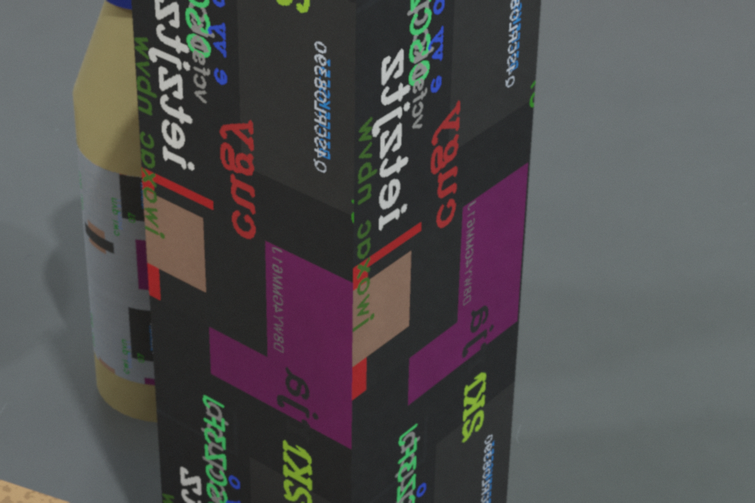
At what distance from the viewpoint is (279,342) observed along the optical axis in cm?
48.2

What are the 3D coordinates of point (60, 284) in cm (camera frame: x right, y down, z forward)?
(-11.1, 1.1, 68.7)

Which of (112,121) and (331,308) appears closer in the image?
(331,308)

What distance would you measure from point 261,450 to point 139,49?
0.111 metres

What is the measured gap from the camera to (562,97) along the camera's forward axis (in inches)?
31.51

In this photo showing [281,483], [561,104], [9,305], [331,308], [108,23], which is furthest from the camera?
[561,104]

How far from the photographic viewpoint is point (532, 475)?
60.6 centimetres

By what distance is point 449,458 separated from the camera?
526mm

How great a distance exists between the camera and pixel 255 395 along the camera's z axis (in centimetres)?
49.9

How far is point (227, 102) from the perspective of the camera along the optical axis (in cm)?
45.5

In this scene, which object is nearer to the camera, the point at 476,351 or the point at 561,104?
the point at 476,351

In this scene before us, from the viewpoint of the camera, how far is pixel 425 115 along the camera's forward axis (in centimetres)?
45.3

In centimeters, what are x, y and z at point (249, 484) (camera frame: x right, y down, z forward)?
(-3.4, 6.1, 51.8)

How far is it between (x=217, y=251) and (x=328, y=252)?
0.039 metres

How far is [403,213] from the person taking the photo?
0.461 metres

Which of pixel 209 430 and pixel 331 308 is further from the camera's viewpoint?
pixel 209 430

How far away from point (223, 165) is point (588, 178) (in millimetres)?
306

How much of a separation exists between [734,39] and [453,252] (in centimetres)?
39.3

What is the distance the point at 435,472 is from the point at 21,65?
0.362 meters

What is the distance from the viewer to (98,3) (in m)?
0.863

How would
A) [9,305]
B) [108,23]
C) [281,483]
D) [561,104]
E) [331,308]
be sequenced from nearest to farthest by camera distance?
[331,308] < [281,483] < [108,23] < [9,305] < [561,104]

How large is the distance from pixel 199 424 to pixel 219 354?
1.13 inches

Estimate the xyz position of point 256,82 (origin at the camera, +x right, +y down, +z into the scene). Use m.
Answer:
(-0.027, -0.038, 0.445)
